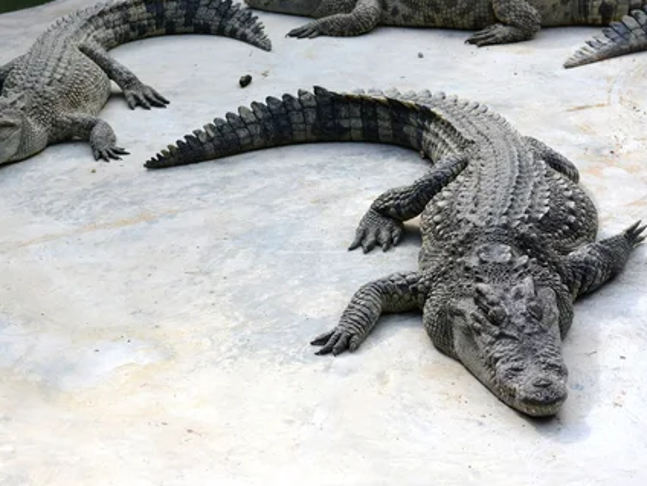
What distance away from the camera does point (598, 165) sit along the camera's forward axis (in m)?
5.82

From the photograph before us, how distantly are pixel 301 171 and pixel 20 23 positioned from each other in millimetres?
4202

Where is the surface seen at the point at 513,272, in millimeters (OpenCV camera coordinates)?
(734, 115, 4355)

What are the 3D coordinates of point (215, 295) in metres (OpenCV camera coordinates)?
(-0.47, 0.23, 4.86)

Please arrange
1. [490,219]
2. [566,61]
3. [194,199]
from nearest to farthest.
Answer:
[490,219] → [194,199] → [566,61]

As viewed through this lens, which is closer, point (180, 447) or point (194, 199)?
point (180, 447)

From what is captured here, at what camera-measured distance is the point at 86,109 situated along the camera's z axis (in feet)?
23.8

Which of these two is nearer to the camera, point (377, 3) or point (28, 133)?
point (28, 133)

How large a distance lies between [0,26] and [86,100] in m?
2.39

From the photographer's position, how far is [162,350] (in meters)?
4.44

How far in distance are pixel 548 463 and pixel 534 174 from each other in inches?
68.6

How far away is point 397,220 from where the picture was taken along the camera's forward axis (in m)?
5.33

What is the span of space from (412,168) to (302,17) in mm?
3213

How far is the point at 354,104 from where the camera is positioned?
250 inches

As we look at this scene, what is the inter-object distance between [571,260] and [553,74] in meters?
2.86

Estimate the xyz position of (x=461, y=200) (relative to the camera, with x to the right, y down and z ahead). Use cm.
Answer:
(60, -18, 486)

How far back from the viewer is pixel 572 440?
12.2 feet

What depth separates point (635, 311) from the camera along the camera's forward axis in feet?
14.8

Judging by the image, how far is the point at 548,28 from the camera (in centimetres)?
804

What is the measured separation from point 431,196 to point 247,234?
0.90m

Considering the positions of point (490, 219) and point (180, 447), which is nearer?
point (180, 447)

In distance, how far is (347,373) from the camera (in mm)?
4227

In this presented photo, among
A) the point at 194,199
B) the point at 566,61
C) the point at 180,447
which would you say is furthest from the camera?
the point at 566,61
